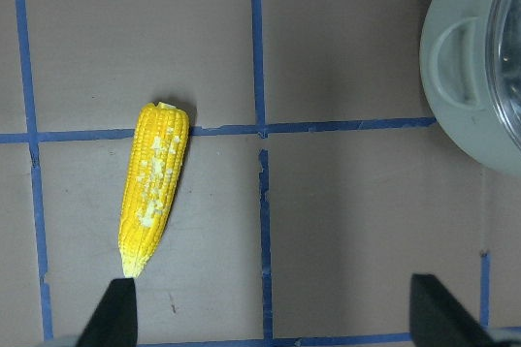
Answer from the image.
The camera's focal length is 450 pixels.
[request] is the claw on the left of the lid? Return a boolean.
[reply] true
[request] Which horizontal direction in the frame leads the corn to the lid?
[reply] right
[request] Which direction on screen, down or up, brings the lid to the corn?
[reply] down
